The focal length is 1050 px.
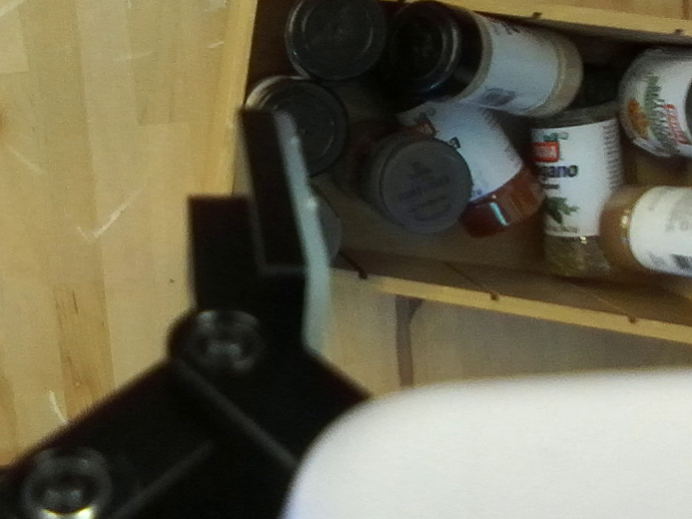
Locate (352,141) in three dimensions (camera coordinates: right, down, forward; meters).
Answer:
(0.003, -0.057, 0.505)

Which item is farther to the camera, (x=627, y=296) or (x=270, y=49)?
(x=627, y=296)

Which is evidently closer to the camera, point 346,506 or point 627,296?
point 346,506

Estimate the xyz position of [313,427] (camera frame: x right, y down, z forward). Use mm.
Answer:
(-3, 16, 103)

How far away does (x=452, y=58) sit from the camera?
1.548ft

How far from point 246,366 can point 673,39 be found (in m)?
0.461

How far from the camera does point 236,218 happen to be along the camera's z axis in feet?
0.484

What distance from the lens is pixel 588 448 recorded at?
92 millimetres

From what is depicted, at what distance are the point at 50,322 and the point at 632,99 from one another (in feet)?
1.080

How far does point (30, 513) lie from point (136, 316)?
1.605 ft

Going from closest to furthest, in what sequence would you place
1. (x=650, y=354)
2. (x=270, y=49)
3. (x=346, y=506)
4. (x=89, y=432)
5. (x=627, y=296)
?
(x=346, y=506) < (x=89, y=432) < (x=270, y=49) < (x=627, y=296) < (x=650, y=354)

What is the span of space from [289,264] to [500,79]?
15.35 inches

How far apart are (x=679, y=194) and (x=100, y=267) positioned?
296mm

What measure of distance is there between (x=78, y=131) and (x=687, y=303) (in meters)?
0.323

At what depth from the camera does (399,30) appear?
475 mm

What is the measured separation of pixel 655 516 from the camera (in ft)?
0.279

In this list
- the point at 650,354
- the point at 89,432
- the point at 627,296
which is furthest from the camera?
the point at 650,354

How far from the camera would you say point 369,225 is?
56.5 cm

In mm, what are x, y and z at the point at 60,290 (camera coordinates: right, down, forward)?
(-158, 18, 570)

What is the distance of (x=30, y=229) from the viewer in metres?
0.560

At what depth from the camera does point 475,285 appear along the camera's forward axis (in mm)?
535

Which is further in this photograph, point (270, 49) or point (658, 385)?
point (270, 49)

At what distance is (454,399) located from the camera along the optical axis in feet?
0.324
